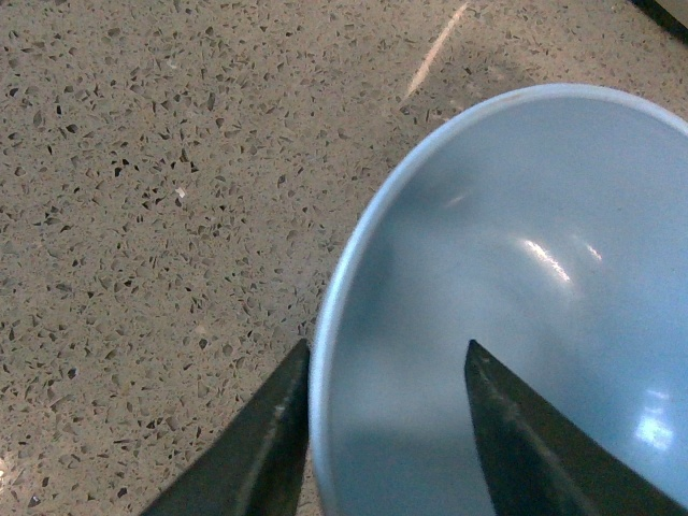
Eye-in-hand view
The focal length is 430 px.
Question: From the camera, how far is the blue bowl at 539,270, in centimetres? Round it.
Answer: 14

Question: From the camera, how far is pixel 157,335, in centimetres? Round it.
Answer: 12

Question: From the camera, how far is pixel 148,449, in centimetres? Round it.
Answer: 11

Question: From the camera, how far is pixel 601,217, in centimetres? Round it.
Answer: 13

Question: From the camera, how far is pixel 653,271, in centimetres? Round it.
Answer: 13

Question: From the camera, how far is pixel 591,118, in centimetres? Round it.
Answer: 10

